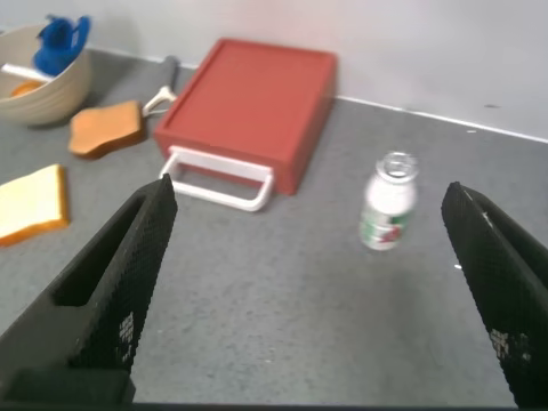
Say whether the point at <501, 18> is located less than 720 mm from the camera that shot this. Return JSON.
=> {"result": true}
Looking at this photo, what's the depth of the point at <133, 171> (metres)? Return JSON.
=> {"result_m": 0.564}
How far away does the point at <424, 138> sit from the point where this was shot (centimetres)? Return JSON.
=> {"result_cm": 53.5}
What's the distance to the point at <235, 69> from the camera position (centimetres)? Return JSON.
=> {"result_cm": 55.1}
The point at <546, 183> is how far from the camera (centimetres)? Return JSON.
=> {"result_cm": 47.4}
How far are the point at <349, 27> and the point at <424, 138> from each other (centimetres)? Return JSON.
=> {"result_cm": 18.7}
